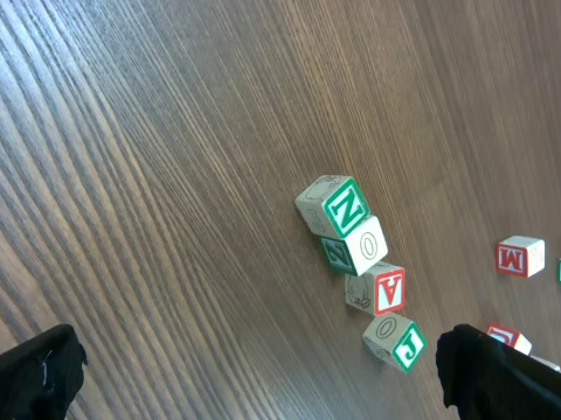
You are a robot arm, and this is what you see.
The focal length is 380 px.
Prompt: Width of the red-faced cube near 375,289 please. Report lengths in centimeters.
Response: 4.1 cm wide.

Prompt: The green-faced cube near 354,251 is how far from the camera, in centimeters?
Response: 24.1 cm.

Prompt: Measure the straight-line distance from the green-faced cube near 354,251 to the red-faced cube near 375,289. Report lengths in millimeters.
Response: About 35 mm.

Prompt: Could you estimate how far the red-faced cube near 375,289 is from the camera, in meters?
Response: Looks like 0.255 m.

